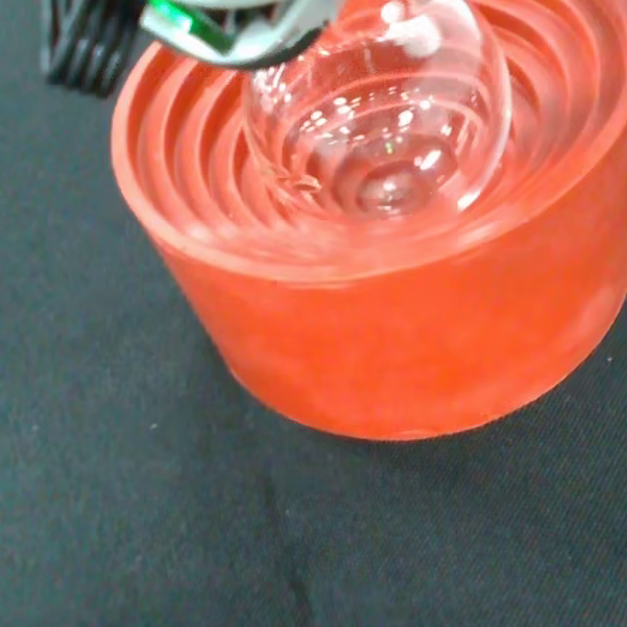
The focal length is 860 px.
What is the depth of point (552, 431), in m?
0.16
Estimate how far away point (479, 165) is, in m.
0.15
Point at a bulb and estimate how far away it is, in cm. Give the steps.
Position in the image: (384, 124)
Edges: (292, 205), (484, 20)
Size in pixels = sqrt((484 - 292)^2 + (205 - 20)^2) = 267 px
Real size: about 4.7 cm
Distance = focal length * real size / size in pixels = 860 * 4.7 / 267 = 15.1 cm
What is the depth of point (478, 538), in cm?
14.9
